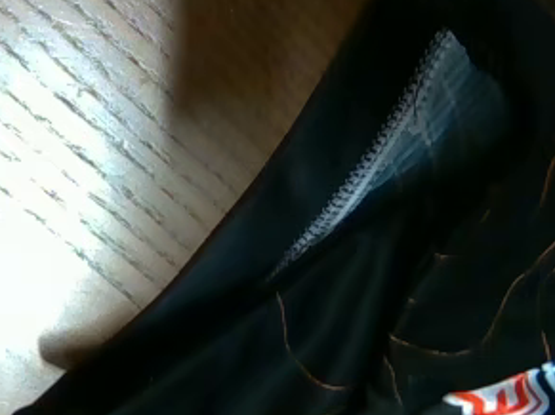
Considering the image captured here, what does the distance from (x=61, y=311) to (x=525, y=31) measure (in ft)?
0.43

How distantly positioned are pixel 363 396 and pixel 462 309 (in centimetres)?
3.7

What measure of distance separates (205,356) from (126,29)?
8.7 cm

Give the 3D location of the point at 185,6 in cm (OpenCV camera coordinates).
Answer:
(-2.0, -4.3, 13.2)

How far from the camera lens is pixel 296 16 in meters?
0.14

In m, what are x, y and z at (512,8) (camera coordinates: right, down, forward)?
(0.048, -0.041, 0.135)

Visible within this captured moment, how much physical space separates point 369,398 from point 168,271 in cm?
6.6

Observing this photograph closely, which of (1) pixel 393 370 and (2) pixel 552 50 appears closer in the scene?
(2) pixel 552 50

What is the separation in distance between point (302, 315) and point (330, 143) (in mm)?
46

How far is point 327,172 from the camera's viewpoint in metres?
0.15

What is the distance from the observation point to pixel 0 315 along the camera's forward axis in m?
0.16

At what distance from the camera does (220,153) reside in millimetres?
148

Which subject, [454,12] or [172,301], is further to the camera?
[172,301]

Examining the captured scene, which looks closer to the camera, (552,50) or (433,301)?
(552,50)

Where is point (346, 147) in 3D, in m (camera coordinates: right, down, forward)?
(0.015, -0.014, 0.147)

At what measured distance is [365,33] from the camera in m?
0.14

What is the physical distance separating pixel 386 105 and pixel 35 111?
0.08 meters

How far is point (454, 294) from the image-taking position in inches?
6.33

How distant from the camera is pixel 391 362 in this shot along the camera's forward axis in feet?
0.55

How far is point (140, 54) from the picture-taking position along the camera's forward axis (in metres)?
0.14

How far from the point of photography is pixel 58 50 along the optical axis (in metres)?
0.13
